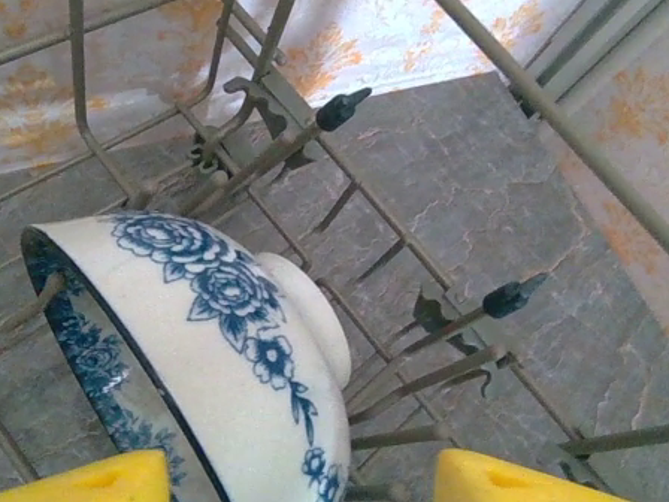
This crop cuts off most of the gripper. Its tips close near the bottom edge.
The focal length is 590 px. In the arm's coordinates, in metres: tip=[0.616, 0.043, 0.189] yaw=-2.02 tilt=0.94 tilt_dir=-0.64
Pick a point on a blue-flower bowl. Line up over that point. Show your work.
Blue-flower bowl: pixel (238, 354)
Where the gripper would land: (279, 487)
Offset right in the image ≈ -0.010 m
Offset up in the image ≈ 0.023 m
Image right, in the arm's axes = (cos(yaw), sin(yaw)) = (cos(-2.02), sin(-2.02)) = (-0.434, -0.901)
Image up, in the arm's axes = (-sin(yaw), cos(yaw)) = (0.901, -0.434)
Move = offset right · image right + offset up · image up = -0.010 · (-0.434, -0.901) + 0.023 · (0.901, -0.434) = (0.025, -0.001) m
Target = tip + move = (0.616, 0.043) + (0.025, -0.001) = (0.641, 0.042) m
Distance to move = √(0.025² + (-0.001)²) = 0.025 m
Lined up already (within 0.02 m)? 0.025 ≥ 0.02, so no
